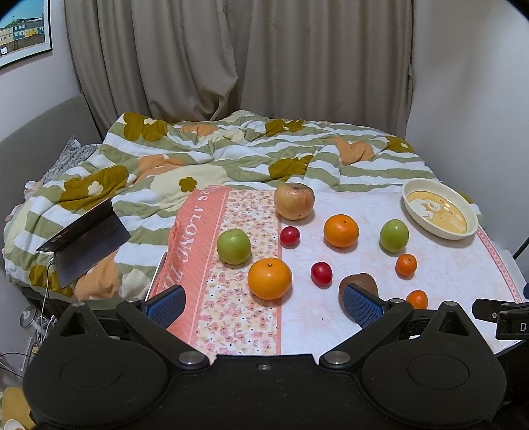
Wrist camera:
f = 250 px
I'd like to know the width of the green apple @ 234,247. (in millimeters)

50mm

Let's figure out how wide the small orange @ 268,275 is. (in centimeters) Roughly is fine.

6cm

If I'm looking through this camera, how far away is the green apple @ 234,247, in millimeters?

351mm

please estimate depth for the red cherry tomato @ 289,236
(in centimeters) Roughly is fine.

39cm

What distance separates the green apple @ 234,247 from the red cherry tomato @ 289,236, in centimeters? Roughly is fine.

9cm

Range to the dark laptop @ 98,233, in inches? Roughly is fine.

28in

